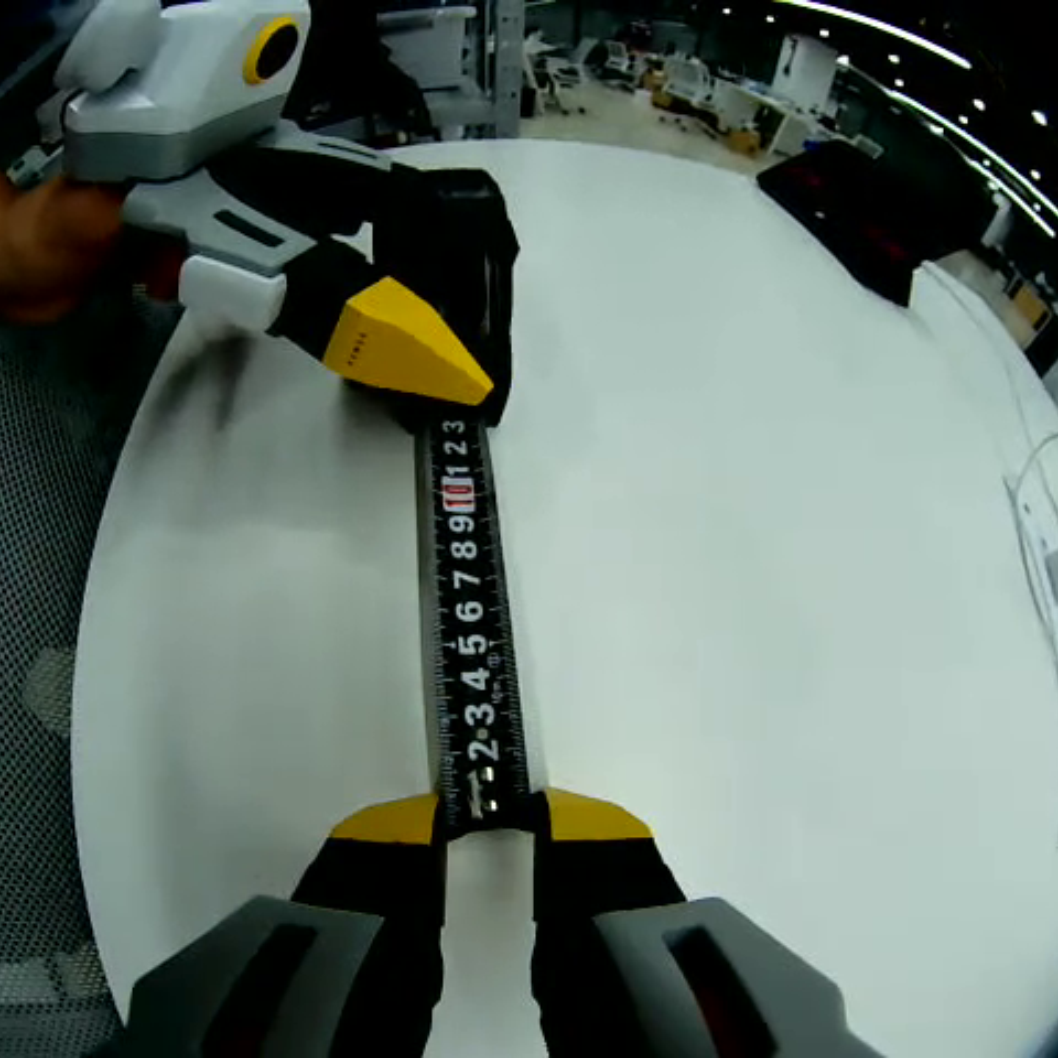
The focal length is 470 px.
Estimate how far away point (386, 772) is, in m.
0.13
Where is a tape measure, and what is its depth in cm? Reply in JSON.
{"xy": [472, 673], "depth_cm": 11.7}
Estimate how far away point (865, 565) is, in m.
0.16
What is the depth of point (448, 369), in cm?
12.8
